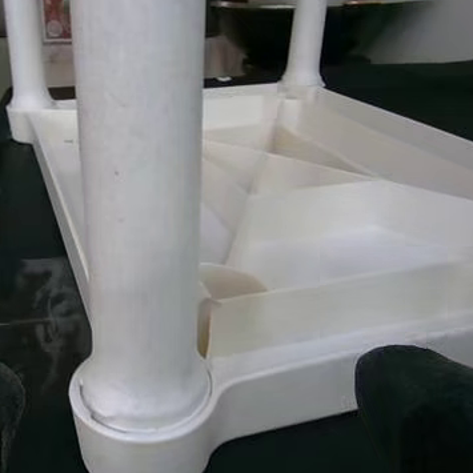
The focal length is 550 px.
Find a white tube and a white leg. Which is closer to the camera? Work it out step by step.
White tube: at (139, 40), depth: about 13.6 cm
White leg: at (32, 96), depth: about 56.3 cm
Depths: 13.6 < 56.3
Answer: white tube
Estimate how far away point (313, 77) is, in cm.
62.0
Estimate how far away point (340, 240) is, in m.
0.36
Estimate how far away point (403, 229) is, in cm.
36.6
